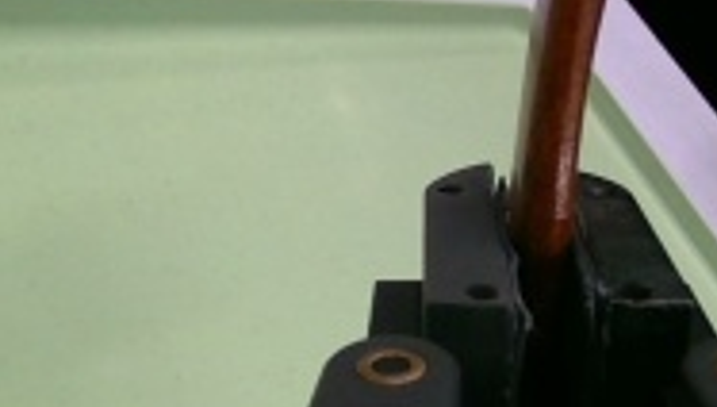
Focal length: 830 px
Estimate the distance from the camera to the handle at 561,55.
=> It's about 8.5cm away.
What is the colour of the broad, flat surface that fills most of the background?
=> Pale green
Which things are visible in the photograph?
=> Gripper, rod, tray-like surface
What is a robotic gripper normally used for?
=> It is normally used for grasping and holding objects.
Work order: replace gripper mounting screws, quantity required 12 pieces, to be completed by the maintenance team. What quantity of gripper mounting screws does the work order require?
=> 12 pieces
